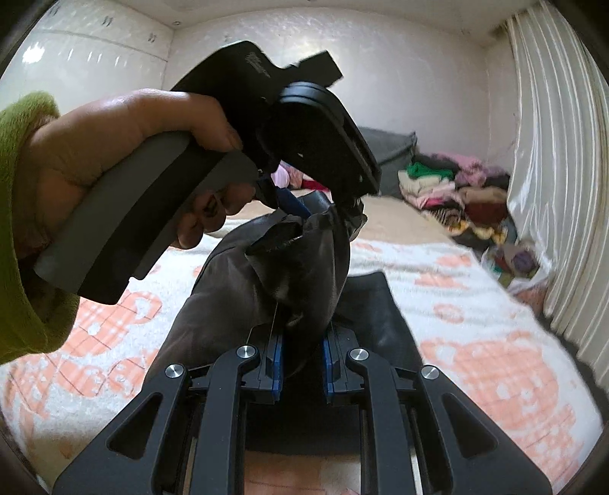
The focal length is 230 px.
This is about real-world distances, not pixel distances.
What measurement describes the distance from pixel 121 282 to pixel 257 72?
0.323 ft

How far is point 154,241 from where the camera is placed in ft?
0.263

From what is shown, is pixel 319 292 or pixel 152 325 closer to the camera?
pixel 319 292

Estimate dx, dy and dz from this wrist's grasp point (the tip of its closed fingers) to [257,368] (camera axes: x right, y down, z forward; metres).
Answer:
(-0.017, 0.004, -0.057)

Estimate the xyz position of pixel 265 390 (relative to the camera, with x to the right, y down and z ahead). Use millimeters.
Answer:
(-11, 43, 62)

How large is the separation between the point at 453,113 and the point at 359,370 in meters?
2.669

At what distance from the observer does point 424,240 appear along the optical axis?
75.7cm

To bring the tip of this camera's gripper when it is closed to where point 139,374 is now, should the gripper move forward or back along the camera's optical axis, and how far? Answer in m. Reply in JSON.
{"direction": "forward", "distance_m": 0.052}

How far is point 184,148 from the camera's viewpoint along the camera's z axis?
0.082 m

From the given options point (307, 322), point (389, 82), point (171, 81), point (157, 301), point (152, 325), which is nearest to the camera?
point (307, 322)

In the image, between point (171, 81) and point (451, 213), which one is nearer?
point (451, 213)

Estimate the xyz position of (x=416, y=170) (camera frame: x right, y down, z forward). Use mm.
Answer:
(833, -590, 1502)

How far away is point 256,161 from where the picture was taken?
119 mm

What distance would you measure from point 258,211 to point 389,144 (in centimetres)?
149.8

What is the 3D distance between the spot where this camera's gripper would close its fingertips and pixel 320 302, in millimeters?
35

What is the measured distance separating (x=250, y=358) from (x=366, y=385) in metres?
0.039

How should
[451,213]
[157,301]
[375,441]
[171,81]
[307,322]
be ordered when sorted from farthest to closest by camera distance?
[171,81] > [451,213] > [157,301] > [307,322] > [375,441]

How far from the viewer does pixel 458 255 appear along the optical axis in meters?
0.601

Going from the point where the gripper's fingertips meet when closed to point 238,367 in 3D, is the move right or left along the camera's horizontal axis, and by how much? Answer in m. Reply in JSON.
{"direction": "left", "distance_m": 0.022}

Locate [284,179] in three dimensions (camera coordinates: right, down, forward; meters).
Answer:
(-0.109, -0.426, 1.370)

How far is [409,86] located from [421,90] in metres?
0.129

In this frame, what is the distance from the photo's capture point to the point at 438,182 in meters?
1.389

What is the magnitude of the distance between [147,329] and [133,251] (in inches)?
9.85

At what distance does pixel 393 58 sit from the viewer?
5.429 feet

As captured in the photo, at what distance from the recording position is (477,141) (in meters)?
1.749

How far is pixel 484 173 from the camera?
1.255 m

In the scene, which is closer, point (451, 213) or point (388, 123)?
point (451, 213)
